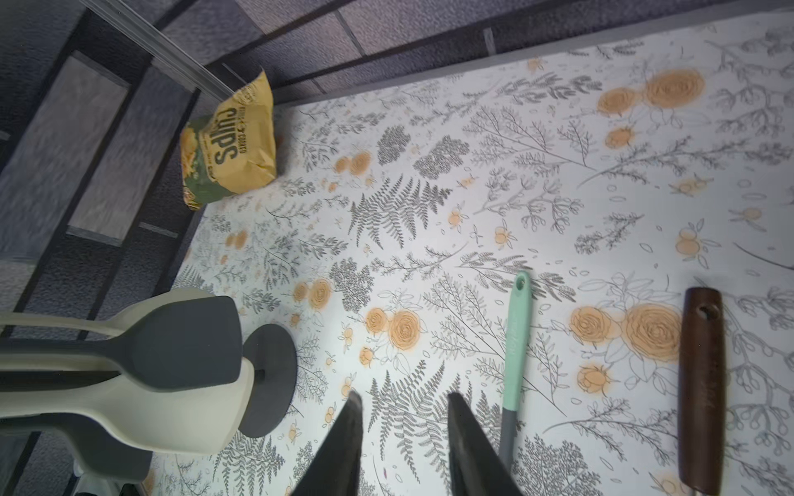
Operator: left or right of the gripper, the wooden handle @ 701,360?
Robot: right
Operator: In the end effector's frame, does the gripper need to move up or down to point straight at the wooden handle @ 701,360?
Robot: down
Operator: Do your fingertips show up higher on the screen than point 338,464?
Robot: yes
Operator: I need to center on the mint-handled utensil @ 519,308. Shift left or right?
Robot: right
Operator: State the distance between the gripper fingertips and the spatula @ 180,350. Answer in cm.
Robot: 26.8 cm
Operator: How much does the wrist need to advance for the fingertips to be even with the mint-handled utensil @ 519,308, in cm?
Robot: 14.3 cm
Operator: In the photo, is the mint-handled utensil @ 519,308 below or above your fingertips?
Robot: above
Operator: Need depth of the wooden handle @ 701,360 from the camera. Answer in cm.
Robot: 18.1 cm
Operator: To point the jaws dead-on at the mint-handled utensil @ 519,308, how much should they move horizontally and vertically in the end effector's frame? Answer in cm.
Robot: right: 10.7 cm, down: 7.0 cm
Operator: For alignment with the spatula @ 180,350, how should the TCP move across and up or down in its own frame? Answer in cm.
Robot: left: 20.9 cm, down: 10.7 cm
